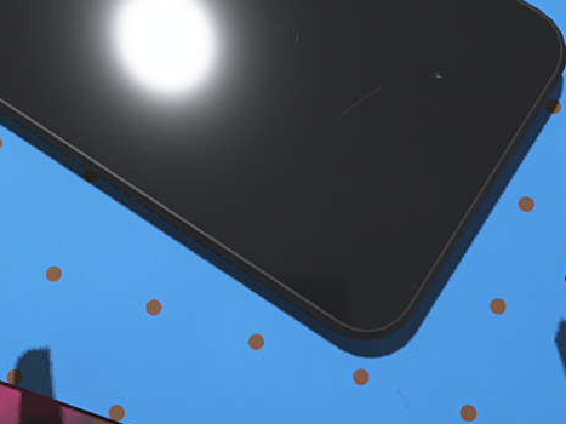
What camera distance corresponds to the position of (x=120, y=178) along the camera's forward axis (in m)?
0.120

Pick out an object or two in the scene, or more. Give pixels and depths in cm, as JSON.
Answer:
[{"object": "phone", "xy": [251, 91], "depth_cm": 12.3}]

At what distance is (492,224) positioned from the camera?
0.415 feet

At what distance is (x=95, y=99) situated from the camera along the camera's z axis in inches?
4.81

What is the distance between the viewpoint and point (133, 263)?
125mm

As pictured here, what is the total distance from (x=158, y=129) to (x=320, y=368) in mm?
56

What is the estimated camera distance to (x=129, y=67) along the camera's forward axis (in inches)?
4.86

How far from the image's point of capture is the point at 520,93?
12.3 cm

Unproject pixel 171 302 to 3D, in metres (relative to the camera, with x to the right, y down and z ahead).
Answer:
(-0.022, 0.018, 0.123)

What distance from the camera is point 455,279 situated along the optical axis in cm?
12.5

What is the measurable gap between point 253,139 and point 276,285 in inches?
1.11

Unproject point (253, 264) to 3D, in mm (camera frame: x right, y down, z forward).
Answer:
(-5, 10, 117)

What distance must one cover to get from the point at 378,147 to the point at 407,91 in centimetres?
1.3

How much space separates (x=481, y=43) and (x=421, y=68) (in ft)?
0.043

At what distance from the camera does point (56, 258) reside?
0.409 ft
